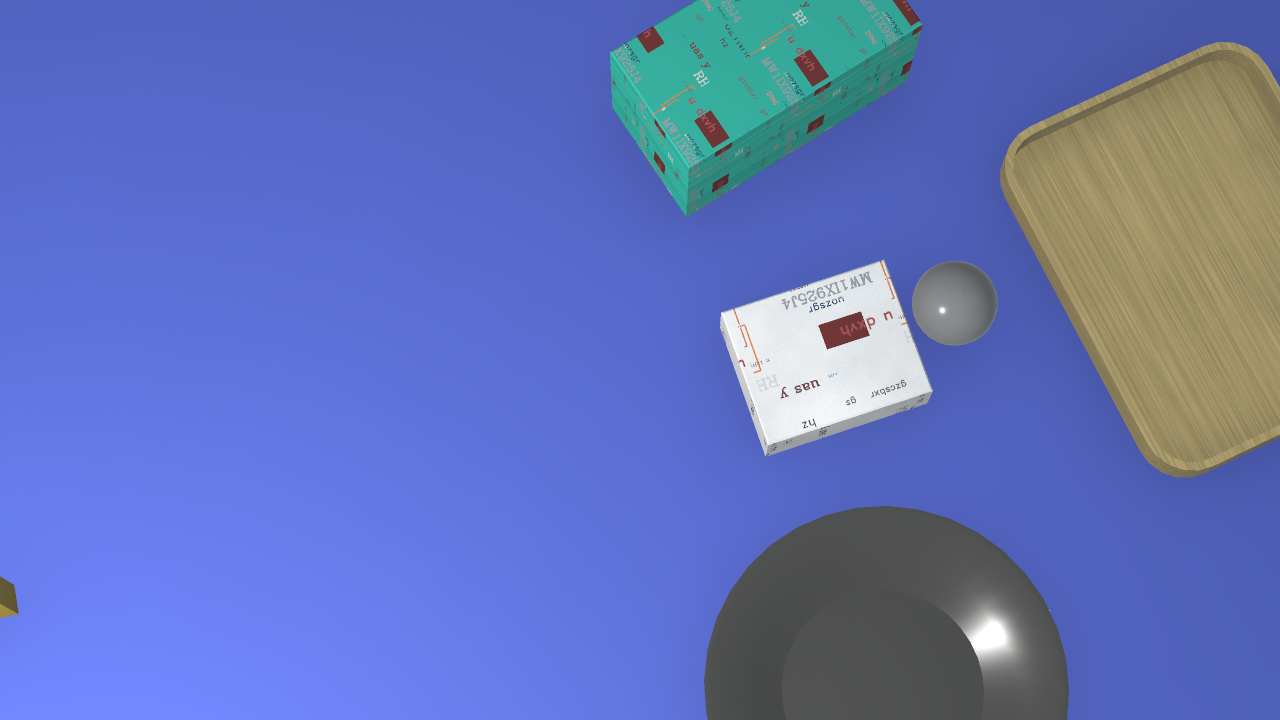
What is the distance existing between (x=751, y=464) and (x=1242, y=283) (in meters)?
0.250

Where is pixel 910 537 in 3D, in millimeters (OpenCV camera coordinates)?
(124, 81, 1166)

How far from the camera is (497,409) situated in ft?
3.932

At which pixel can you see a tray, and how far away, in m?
(1168, 248), 1.212 m

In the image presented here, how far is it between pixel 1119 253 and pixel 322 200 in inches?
15.06

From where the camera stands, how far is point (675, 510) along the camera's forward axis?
118.7cm

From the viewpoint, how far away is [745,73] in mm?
1155

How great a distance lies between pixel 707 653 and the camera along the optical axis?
3.768 ft

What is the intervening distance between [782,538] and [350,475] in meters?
0.205

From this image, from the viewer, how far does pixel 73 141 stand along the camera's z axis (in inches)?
48.44

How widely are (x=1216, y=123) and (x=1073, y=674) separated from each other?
27.7 cm

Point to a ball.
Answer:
(954, 303)

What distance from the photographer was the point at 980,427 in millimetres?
1195

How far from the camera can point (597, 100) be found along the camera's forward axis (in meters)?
1.234

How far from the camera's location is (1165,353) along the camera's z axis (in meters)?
1.200

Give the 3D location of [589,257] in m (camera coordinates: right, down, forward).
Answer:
(-0.024, -0.049, 1.216)
